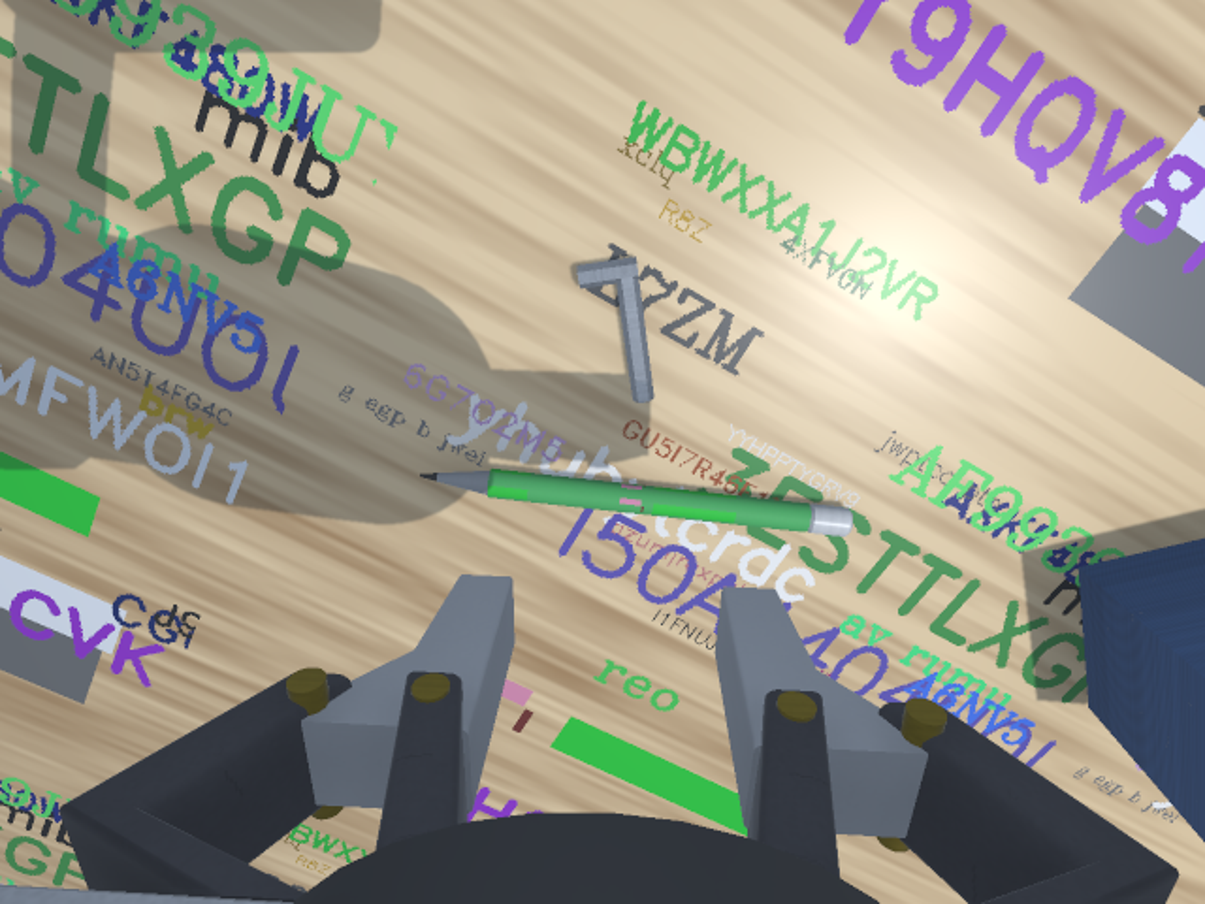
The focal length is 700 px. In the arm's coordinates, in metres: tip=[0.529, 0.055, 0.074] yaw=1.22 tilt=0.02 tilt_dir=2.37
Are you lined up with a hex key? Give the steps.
Hex key: pixel (629, 317)
Going straight down, the gripper lands at: (620, 458)
Offset right in the picture ≈ 0.000 m
Offset up in the picture ≈ 0.037 m
Picture right, in the arm's axes = (cos(yaw), sin(yaw)) = (cos(1.22), sin(1.22)) = (0.344, 0.939)
Picture up, in the arm's axes = (-sin(yaw), cos(yaw)) = (-0.939, 0.344)
Move = offset right · picture right + offset up · picture up = 0.000 · (0.344, 0.939) + 0.037 · (-0.939, 0.344) = (-0.035, 0.013) m
Goal = tip + move = (0.529, 0.055) + (-0.035, 0.013) = (0.494, 0.068) m
Length of the move = √((-0.035)² + 0.013²) = 0.037 m
Lined up (within 0.02 m)? 0.037 ≥ 0.02, so no
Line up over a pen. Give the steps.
Pen: pixel (652, 501)
Going straight down, the gripper lands at: (620, 458)
Offset right in the picture ≈ 0.008 m
Offset up in the picture ≈ -0.008 m
Picture right, in the arm's axes = (cos(yaw), sin(yaw)) = (cos(1.22), sin(1.22)) = (0.344, 0.939)
Picture up, in the arm's axes = (-sin(yaw), cos(yaw)) = (-0.939, 0.344)
Move = offset right · picture right + offset up · picture up = 0.008 · (0.344, 0.939) + (-0.008) · (-0.939, 0.344) = (0.010, 0.005) m
Goal = tip + move = (0.529, 0.055) + (0.010, 0.005) = (0.539, 0.060) m
Length of the move = √(0.010² + 0.005²) = 0.011 m
Lined up before the move (within 0.02 m)? 0.011 < 0.02, so yes
